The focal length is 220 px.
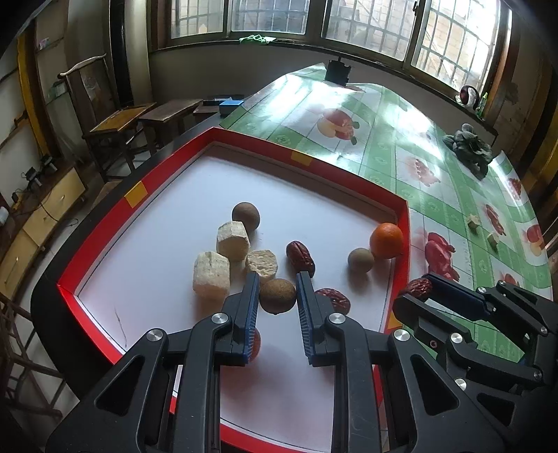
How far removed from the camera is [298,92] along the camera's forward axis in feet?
1.18

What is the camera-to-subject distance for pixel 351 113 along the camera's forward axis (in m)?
0.36

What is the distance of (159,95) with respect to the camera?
142.0cm

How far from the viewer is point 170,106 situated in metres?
1.08

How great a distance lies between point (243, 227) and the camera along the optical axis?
0.16m

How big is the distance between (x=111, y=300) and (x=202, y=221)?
0.12 m

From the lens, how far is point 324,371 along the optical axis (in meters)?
0.13

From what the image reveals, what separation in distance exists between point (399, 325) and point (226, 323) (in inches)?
5.00

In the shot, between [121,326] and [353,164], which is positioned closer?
[121,326]

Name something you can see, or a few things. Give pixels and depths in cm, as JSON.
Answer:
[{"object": "orange", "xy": [386, 240], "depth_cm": 17.5}, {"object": "red-rimmed tray", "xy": [174, 167], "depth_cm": 22.0}]

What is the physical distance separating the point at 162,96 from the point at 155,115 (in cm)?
69.5

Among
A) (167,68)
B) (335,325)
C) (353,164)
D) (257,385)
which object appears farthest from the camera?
(167,68)

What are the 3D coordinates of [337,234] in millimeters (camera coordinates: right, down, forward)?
(59, 7, 204)

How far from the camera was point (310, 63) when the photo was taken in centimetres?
103.1

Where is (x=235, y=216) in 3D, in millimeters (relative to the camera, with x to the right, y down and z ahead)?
(-33, -9, 175)

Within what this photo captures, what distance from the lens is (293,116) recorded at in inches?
12.79

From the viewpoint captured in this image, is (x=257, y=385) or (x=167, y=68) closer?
(x=257, y=385)

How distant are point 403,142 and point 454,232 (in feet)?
0.79
